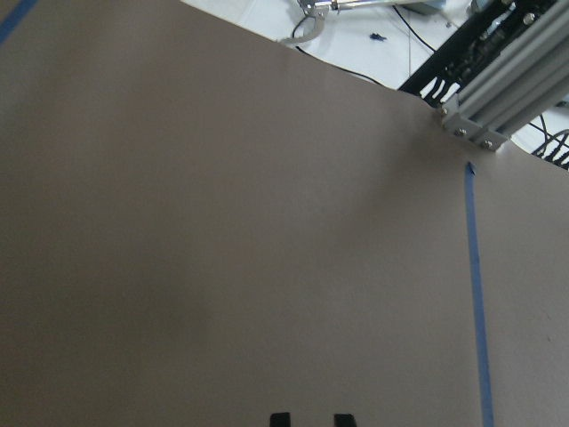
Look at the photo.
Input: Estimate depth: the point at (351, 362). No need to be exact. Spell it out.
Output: twenty-seven centimetres
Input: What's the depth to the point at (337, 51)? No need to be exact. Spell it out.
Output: fifty-nine centimetres
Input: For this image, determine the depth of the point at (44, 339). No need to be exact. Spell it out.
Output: twenty-one centimetres
